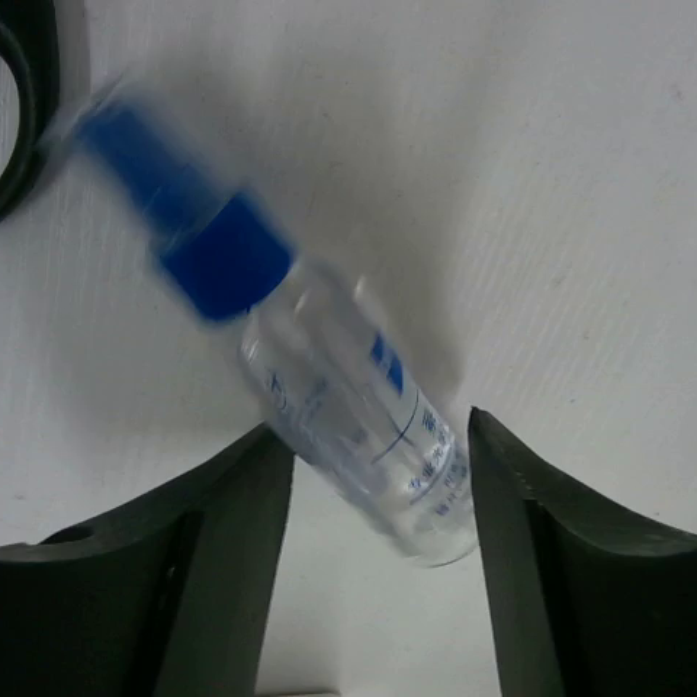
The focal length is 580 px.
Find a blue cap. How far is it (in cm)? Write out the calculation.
Position in the image: (215, 246)
Opposite edges: (97, 104), (260, 299)
Size in pixels = sqrt((260 - 97)^2 + (299 - 104)^2) = 254 px
True size: about 4.4 cm
Distance = focal length * true size / size in pixels = 580 * 4.4 / 254 = 10.0 cm
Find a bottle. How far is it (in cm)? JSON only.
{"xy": [337, 395], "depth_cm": 12.1}
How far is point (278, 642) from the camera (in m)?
0.201
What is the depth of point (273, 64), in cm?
10.7
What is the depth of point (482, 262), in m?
0.142
